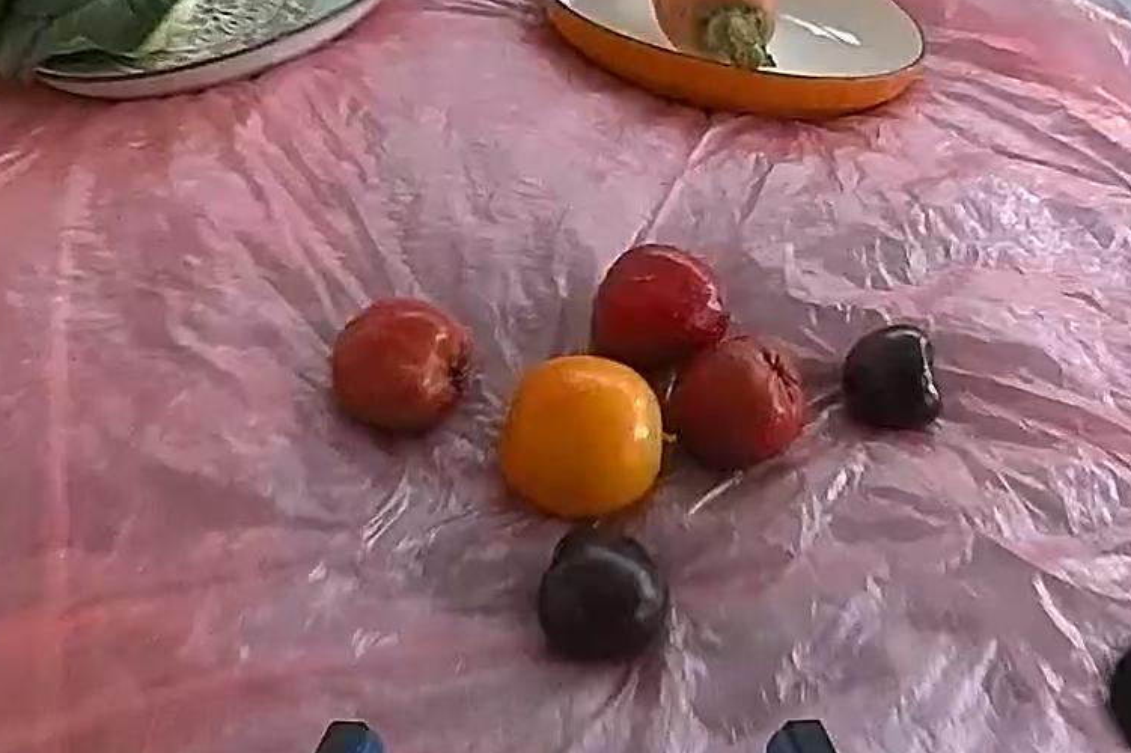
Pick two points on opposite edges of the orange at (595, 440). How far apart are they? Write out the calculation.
Real size ≈ 3.7 cm
Endpoints: (502, 425), (663, 452)
Size in the image = sqrt((663 - 502)^2 + (452 - 425)^2) = 163 px
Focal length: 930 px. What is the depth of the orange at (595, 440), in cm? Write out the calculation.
Depth = focal length * real size / size in the image = 930 * 3.7 / 163 = 21.1 cm
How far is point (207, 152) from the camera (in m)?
0.263
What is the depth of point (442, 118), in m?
0.292
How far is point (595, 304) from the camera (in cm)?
23.4
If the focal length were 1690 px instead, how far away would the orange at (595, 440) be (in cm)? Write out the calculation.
Depth = focal length * real size / size in the image = 1690 * 3.7 / 163 = 38.4 cm
